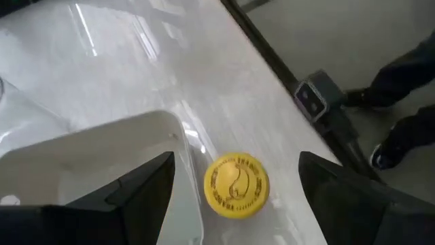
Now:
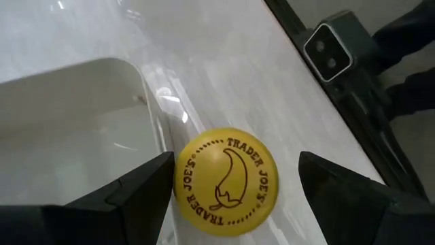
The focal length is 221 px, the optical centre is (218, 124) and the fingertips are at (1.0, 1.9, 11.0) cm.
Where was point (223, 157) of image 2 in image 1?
[235, 170]
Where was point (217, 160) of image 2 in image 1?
[231, 171]
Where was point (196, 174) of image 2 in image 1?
[218, 179]
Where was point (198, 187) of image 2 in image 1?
[219, 187]
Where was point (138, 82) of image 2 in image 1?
[175, 124]
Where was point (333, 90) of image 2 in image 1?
[319, 126]
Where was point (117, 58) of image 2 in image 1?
[163, 109]
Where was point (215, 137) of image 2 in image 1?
[229, 157]
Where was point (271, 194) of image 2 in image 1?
[263, 191]
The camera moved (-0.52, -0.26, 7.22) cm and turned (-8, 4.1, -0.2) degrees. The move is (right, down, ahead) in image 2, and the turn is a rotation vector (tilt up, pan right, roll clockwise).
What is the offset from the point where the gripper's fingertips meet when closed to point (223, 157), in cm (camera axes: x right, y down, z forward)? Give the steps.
In image 1: (235, 170)
Lens distortion: small
Corrected for the turn = (235, 170) rotated by (8, -4.1, 0.2) degrees = (219, 138)
Parallax in y = 138 − 157 = -19 px
Pixels from centre = 138 − 124 = 14 px
Depth = (focal length × move down − pixels from centre × move ahead) / parallax = (221 × (-0.26) − 14 × 7.22) / (-19) = (-57.46 − 101.08) / (-19) = -158.54 / (-19) = 8.3 cm
Right of the camera = (x − centre x) × depth / focal length = (223 − 218) × 8.3 / 221 = 0.2 cm
Down from the camera = (y − centre y) × depth / focal length = (157 − 124) × 8.3 / 221 = 1.2 cm
From the fingertips = (right, down, depth) − fingertips = (0.2, 1.2, 8.3) − (1.0, 1.9, 11.0) = (-0.8, -0.7, -2.7) cm
If I closed now, would that point be between the fingertips? maybe
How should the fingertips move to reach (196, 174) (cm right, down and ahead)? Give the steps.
In image 1: (218, 179)
Lens distortion: small
Corrected for the turn = (218, 179) rotated by (8, -4.1, 0.2) degrees = (202, 147)
Parallax in y = 147 − 174 = -27 px
Pixels from centre = 147 − 124 = 23 px
Depth = (focal length × move down − pixels from centre × move ahead) / parallax = (221 × (-0.26) − 23 × 7.22) / (-27) = (-57.46 − 166.06) / (-27) = -223.52 / (-27) = 8.3 cm
Right of the camera = (x − centre x) × depth / focal length = (196 − 218) × 8.3 / 221 = -0.8 cm
Down from the camera = (y − centre y) × depth / focal length = (174 − 124) × 8.3 / 221 = 1.9 cm
From the fingertips = (right, down, depth) − fingertips = (-0.8, 1.9, 8.3) − (1.0, 1.9, 11.0) = (-1.8, 0.0, -2.7) cm
If I closed now, would that point be between the fingertips? yes
